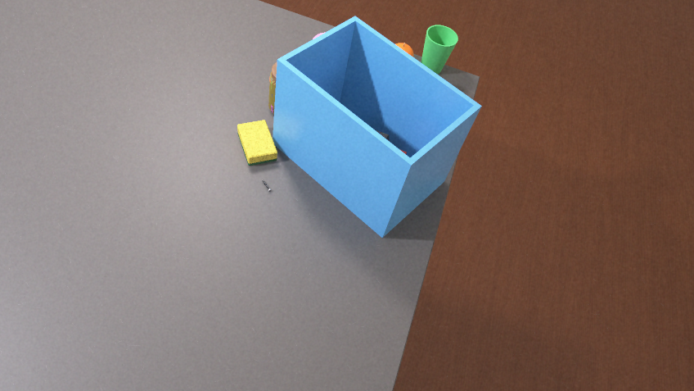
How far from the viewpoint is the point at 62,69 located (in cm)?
112.8

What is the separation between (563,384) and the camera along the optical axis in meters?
1.889

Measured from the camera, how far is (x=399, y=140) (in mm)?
1119

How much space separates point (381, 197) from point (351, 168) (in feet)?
0.246

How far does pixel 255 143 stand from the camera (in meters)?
1.057

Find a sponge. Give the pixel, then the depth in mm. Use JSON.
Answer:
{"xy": [257, 143], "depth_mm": 1058}

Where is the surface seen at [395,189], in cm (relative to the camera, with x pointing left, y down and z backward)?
(-8.1, -1.0, -89.3)

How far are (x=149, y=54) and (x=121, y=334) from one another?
63.8 cm

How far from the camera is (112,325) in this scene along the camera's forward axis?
0.841 metres

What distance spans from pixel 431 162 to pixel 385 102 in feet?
0.724

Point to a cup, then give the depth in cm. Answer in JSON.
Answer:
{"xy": [437, 52], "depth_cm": 122.9}

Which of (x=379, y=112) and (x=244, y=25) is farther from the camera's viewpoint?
(x=244, y=25)

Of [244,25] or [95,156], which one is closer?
[95,156]

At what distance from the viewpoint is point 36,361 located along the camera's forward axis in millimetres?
795

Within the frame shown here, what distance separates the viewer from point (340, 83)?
1.133 m

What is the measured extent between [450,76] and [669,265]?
1572 mm

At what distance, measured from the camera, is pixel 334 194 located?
3.416ft

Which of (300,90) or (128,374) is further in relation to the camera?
(300,90)

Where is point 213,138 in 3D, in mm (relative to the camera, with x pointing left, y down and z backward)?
(268, -113, -1082)
